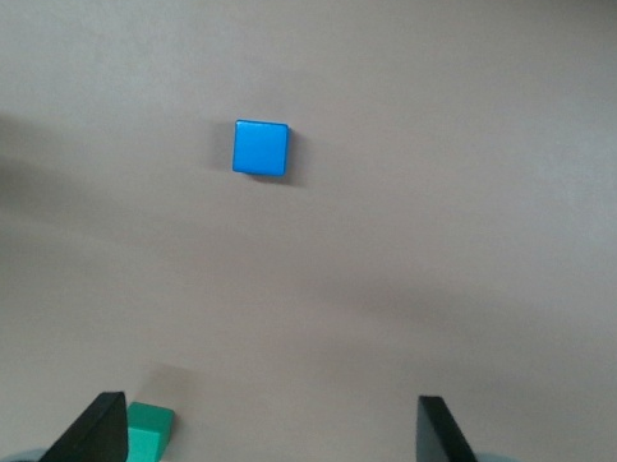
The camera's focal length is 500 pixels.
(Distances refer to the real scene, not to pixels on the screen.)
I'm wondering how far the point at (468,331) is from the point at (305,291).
The point at (468,331) lies at a distance from the point at (305,291) of about 18.8 cm.
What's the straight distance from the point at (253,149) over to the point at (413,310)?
Measured in 3D, the distance from the point at (253,149) to the point at (413,310) is 24.9 cm.
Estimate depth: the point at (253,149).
The range from the camera to the point at (253,149) is 47.2 cm.
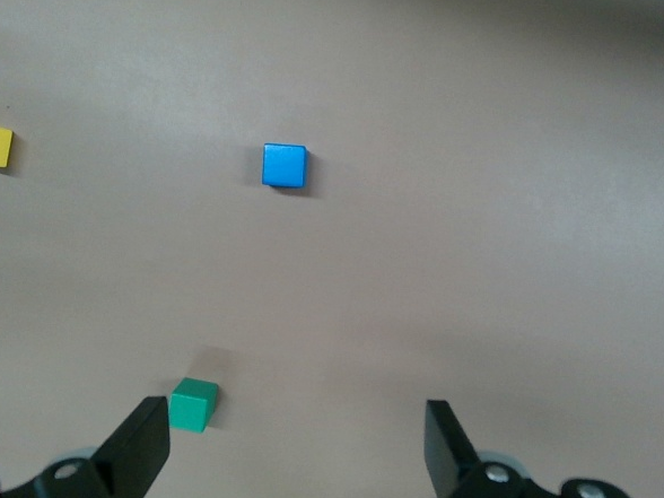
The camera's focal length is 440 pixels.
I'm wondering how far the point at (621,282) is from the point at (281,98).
The point at (621,282) lies at a distance from the point at (281,98) of about 51.8 cm.
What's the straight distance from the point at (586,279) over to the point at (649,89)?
Measured in 3D, the distance from the point at (586,279) to the point at (649,89) is 25.5 cm.
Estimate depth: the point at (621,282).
The range from the camera to the point at (621,282) is 59.0 cm.
